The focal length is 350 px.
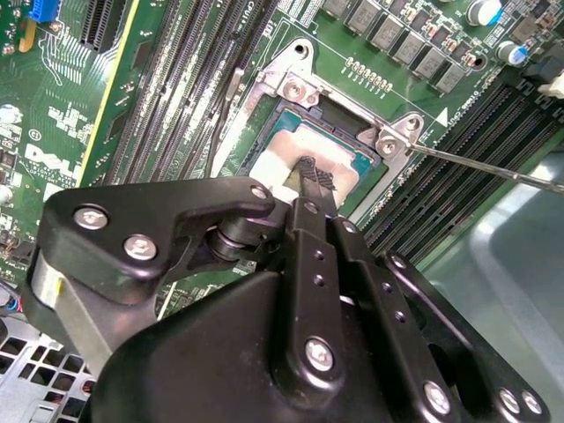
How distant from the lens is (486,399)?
0.257ft

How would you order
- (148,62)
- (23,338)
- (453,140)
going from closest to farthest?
(148,62) < (453,140) < (23,338)

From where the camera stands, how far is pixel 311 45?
5.14 inches

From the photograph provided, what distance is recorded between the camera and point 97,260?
6.4 centimetres

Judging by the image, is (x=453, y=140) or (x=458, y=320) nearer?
(x=458, y=320)

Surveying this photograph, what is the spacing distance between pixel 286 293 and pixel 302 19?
0.101m

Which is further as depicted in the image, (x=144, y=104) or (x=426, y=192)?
(x=426, y=192)

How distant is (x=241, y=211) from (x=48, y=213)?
0.050 metres

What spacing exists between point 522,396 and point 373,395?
0.138 ft

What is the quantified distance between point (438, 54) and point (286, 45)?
0.184ft

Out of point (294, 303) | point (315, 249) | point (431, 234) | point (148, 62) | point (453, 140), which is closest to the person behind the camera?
point (294, 303)

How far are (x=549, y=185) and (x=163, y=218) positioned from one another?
0.331ft

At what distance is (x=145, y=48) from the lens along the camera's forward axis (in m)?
0.121

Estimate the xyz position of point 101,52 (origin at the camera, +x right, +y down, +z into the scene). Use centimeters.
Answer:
(-6.5, -5.7, 12.6)

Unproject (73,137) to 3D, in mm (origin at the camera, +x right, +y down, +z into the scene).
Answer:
(-91, -32, 152)

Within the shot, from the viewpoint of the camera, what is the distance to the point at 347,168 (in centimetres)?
15.2

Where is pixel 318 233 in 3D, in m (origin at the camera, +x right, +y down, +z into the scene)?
(0.012, 0.007, 0.108)

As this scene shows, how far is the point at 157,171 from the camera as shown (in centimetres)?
15.8

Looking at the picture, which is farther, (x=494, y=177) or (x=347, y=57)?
(x=494, y=177)

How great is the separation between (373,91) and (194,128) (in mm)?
75

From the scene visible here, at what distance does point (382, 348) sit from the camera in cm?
7.6

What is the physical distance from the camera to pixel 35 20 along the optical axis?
121 mm

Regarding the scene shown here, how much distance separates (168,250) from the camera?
7.3cm
